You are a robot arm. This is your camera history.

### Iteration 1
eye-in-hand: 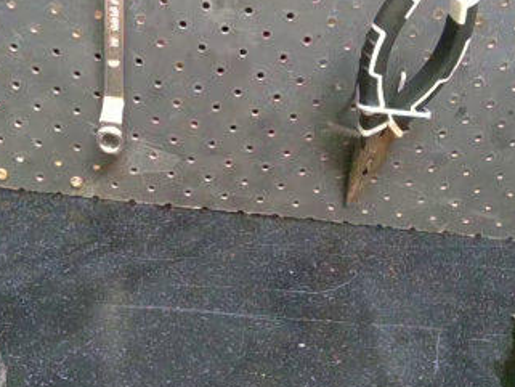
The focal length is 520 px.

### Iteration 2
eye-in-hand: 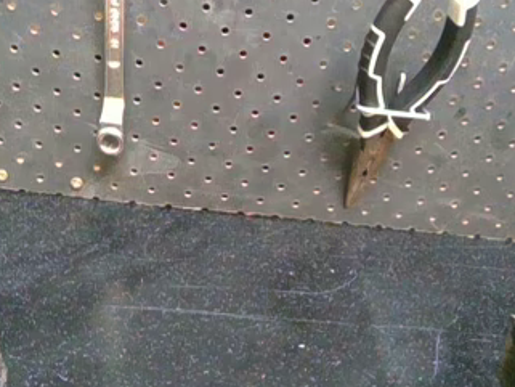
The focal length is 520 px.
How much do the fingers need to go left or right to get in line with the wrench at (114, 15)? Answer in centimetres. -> 8.9 cm left.
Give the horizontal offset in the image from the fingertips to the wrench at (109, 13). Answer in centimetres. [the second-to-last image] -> 9.2 cm left.
